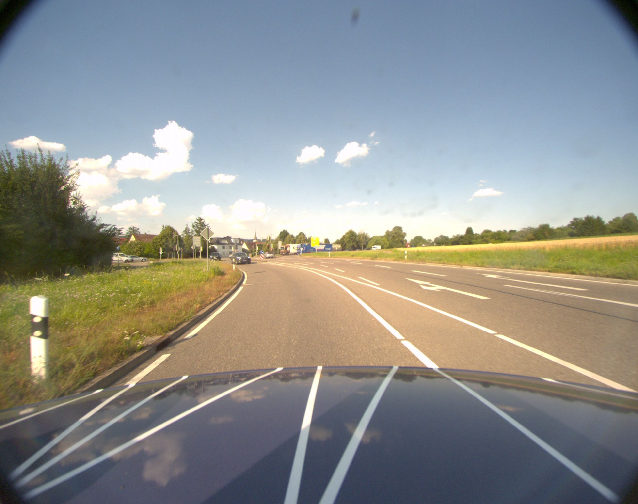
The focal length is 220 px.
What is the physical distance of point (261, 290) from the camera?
1014cm

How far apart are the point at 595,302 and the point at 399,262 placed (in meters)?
16.5

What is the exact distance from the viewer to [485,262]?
44.8 ft

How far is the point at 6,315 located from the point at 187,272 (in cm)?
897

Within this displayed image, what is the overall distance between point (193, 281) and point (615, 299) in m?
13.8

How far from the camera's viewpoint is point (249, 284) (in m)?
12.2

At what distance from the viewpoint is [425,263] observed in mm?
18553

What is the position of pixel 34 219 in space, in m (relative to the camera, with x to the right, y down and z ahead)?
(-16.24, -2.00, 12.73)

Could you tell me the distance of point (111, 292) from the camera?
20.7ft

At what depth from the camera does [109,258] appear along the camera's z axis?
21.7 metres

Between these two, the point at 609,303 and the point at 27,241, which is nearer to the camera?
the point at 609,303

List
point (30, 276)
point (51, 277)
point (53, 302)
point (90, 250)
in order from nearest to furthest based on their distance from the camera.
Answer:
point (53, 302) → point (30, 276) → point (51, 277) → point (90, 250)

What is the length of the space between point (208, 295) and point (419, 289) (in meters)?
7.61

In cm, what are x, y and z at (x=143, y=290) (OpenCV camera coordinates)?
(-577, 116, 731)

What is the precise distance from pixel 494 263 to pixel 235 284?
14.4m

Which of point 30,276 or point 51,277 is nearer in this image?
point 30,276

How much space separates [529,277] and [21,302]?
1712 centimetres

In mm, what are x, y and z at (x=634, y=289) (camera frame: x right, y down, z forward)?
(9559, 1057, 6806)

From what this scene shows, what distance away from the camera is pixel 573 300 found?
19.7ft

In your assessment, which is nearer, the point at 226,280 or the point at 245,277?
the point at 226,280

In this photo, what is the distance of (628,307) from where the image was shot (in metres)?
5.22

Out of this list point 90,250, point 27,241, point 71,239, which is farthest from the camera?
point 90,250

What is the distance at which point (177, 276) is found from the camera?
11.1m
